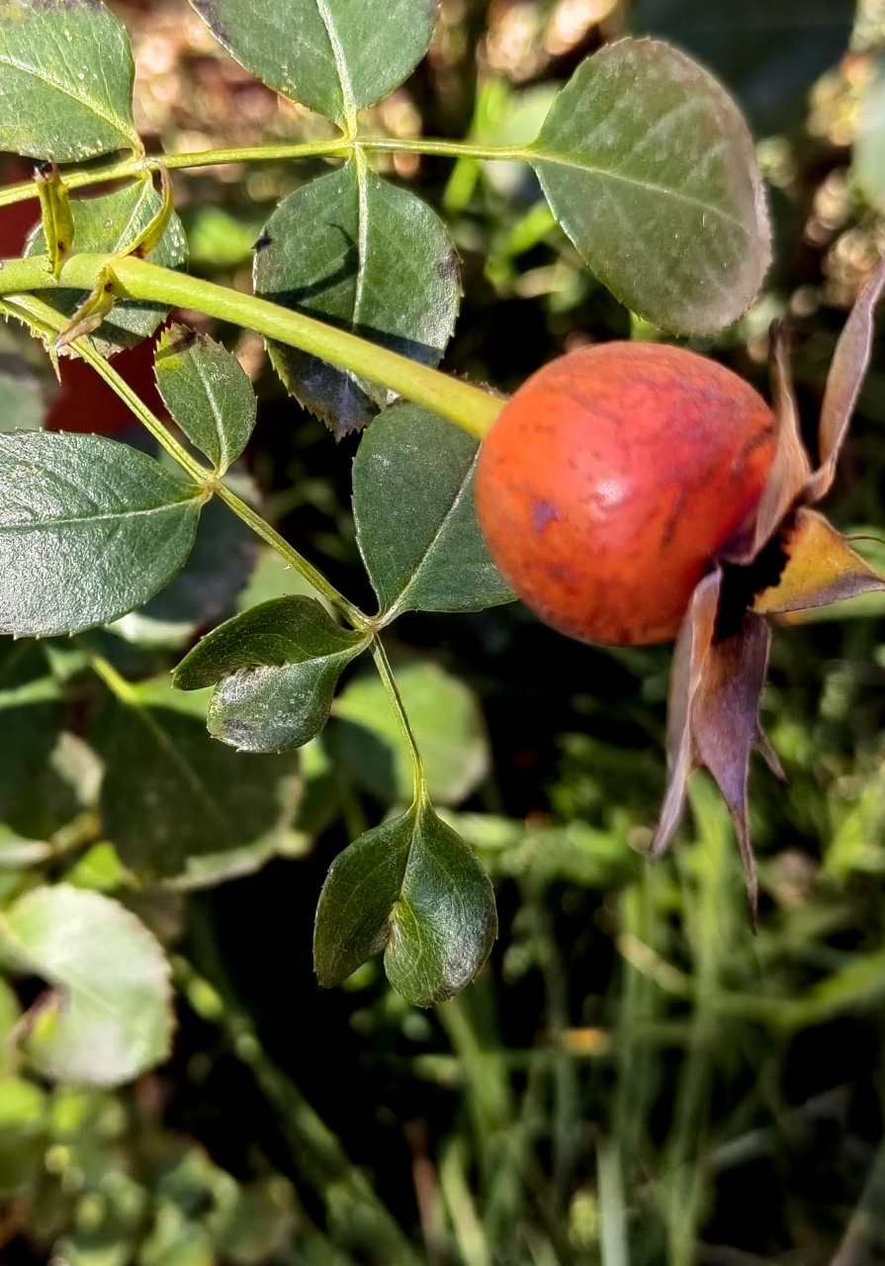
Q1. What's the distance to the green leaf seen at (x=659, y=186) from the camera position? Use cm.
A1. 12.2 centimeters.

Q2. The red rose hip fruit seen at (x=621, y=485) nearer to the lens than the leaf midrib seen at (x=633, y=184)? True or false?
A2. True.

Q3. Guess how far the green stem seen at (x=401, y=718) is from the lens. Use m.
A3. 0.117 meters.

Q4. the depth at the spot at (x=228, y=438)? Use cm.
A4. 11.5 centimeters.

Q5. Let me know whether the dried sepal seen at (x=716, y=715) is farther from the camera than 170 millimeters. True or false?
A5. False.

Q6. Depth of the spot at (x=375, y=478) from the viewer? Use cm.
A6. 11.8 centimeters.

